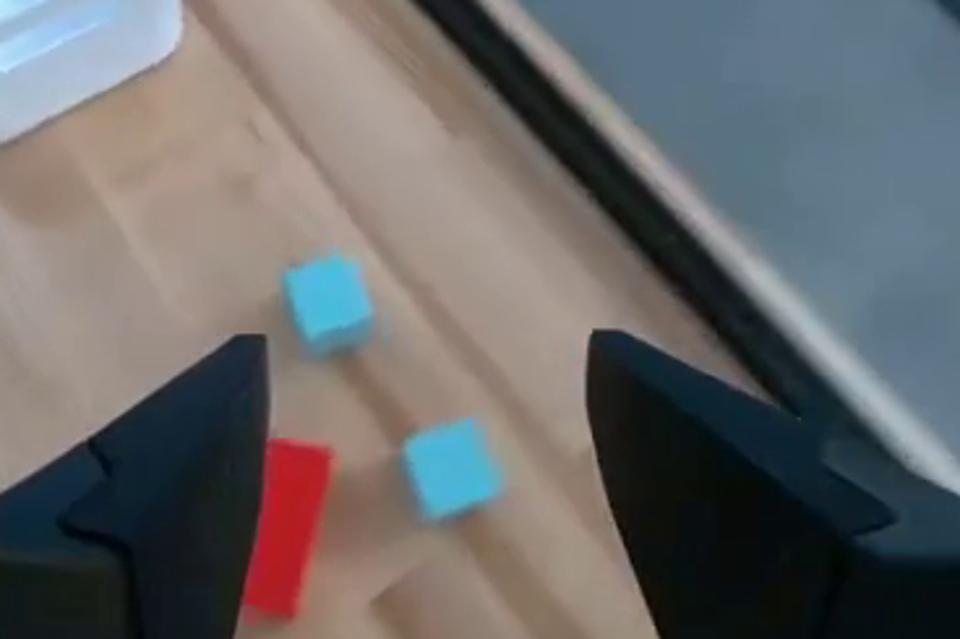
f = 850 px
- If this photo were cut into a left photo and a right photo, which one, left or right, would the red block seen at (298, 462) mostly fit into?
- left
- Ignoring the half of the frame that the red block seen at (298, 462) is in, which half remains to look at, right or left?
- right
- After exchanging the two side halves of this picture, would the right half contain the small teal block seen at (327, 296)?
- yes
